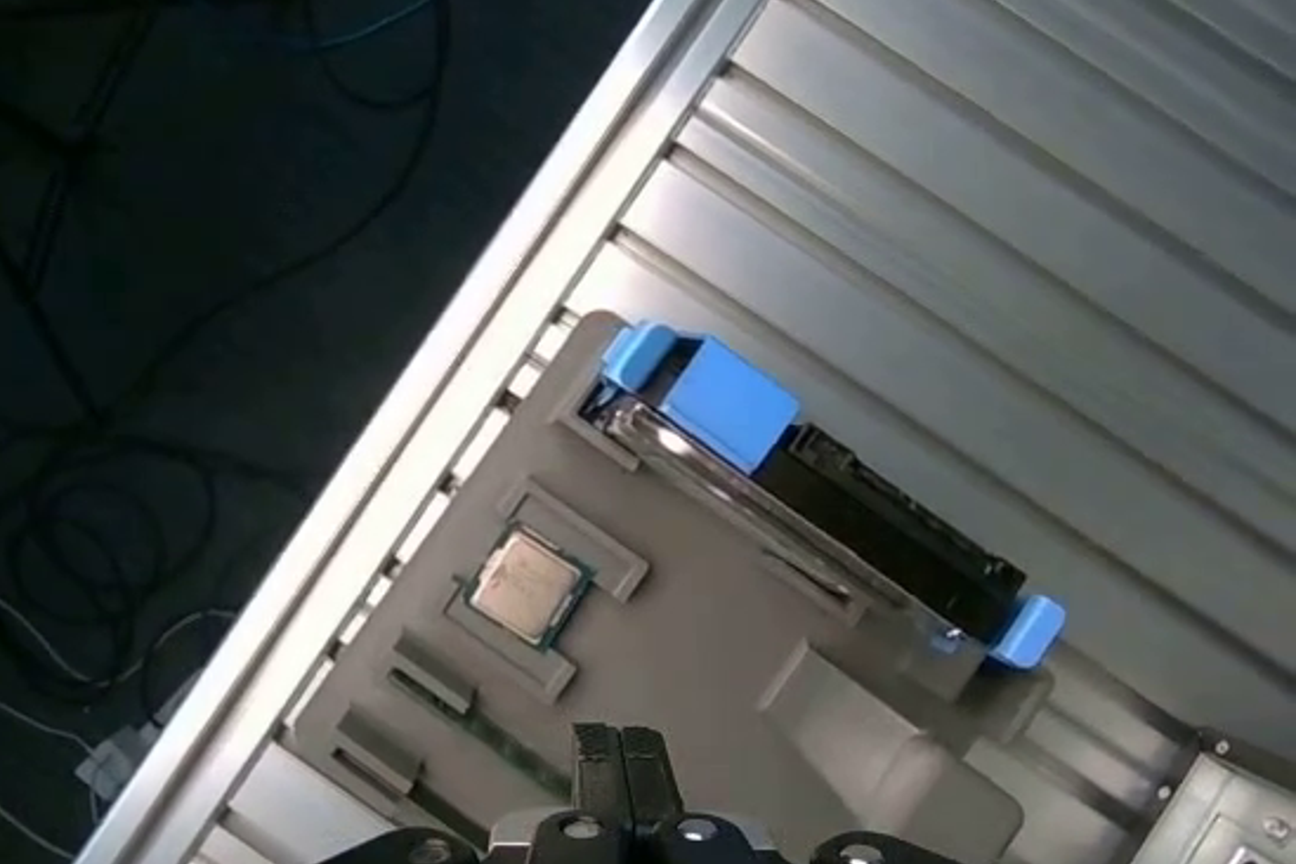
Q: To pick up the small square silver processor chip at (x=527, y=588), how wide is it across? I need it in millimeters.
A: roughly 36 mm
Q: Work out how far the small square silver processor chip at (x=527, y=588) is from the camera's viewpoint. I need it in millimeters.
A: roughly 350 mm
